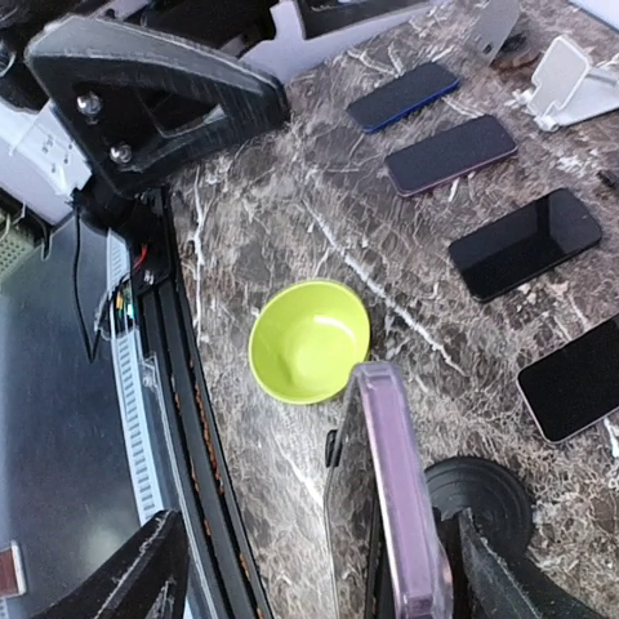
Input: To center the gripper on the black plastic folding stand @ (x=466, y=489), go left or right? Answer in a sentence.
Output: With respect to the fingers, the black plastic folding stand @ (x=466, y=489) is located on the right.
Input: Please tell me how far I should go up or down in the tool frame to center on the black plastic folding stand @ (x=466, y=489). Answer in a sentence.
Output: For the arm to point straight at the black plastic folding stand @ (x=466, y=489), its up/down shift in the gripper frame is 17.6 cm down.
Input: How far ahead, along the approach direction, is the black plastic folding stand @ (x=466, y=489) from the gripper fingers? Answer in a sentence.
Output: Along the tool axis, the black plastic folding stand @ (x=466, y=489) sits beyond the tool tip by 16.3 cm.
